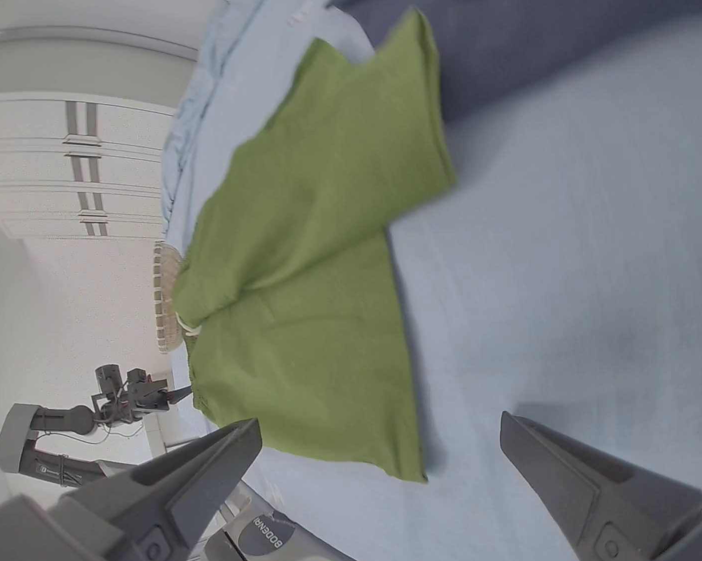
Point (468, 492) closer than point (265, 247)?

Yes.

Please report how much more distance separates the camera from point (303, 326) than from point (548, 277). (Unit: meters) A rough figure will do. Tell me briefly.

Roughly 0.10 m.

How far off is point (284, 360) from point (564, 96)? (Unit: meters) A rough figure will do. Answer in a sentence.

The distance is about 0.22 m.

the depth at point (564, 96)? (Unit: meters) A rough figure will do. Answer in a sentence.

The depth is 0.06 m.

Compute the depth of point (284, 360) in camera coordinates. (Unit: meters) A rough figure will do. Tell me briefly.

Maybe 0.19 m.

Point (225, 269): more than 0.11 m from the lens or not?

Yes.

